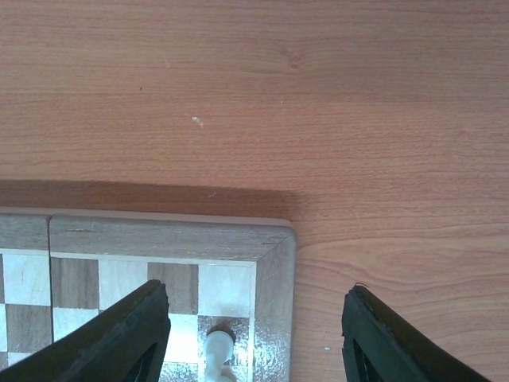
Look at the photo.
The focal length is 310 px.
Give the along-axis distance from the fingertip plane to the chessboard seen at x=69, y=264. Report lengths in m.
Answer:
0.071 meters
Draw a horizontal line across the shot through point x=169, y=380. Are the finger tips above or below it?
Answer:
above
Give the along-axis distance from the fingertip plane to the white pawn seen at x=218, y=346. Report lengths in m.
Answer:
0.046 meters
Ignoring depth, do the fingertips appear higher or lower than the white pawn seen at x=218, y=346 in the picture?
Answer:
higher
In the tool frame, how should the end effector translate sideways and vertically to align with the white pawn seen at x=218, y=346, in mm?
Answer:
22 millimeters left; 81 millimeters down
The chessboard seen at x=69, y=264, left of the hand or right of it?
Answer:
left
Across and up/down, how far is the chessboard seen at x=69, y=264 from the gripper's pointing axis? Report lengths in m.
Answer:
0.111 meters left; 0.046 meters down
